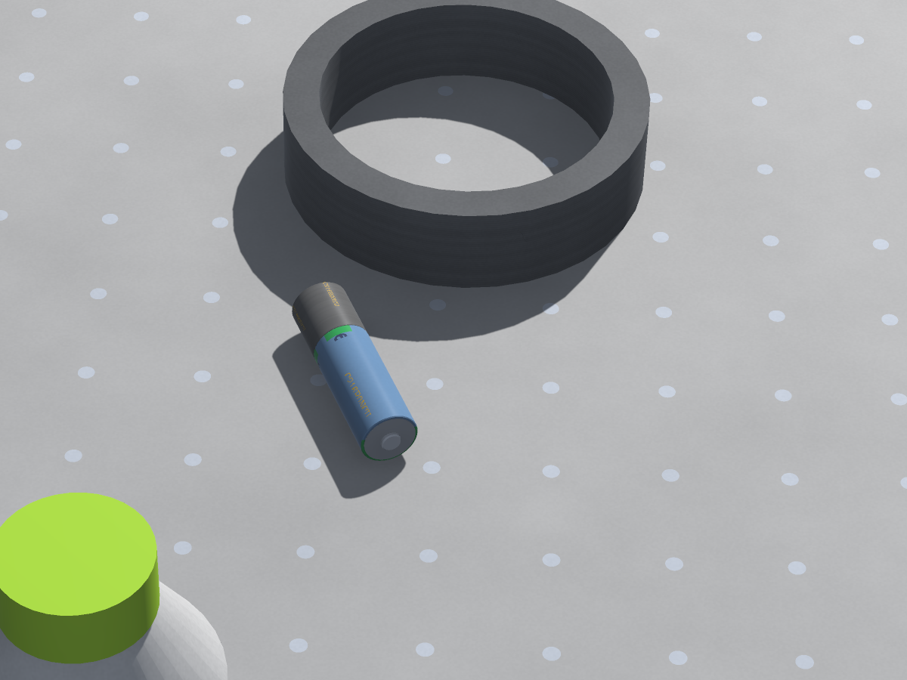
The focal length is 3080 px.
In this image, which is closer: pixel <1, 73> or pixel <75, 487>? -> pixel <75, 487>
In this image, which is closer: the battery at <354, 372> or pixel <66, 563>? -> pixel <66, 563>
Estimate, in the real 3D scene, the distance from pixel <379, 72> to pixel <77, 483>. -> ~0.163 meters
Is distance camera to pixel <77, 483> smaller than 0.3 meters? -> nope
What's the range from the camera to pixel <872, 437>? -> ~0.739 meters
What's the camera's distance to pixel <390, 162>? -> ~0.808 meters
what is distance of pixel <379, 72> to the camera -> ~0.825 meters
